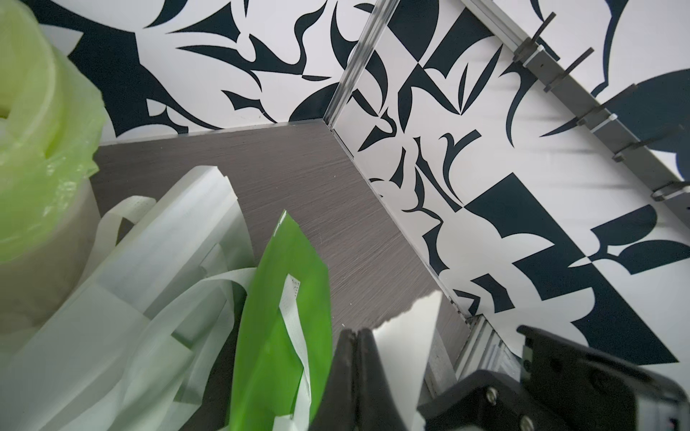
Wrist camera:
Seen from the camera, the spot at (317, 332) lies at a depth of 0.295 meters.
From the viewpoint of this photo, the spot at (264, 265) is 0.214 meters away.
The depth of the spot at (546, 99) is 0.459 meters.
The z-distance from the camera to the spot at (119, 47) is 0.369 meters.
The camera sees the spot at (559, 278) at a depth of 0.525 meters.
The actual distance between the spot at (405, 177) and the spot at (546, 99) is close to 0.349 meters.
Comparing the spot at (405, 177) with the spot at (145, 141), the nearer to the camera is the spot at (145, 141).
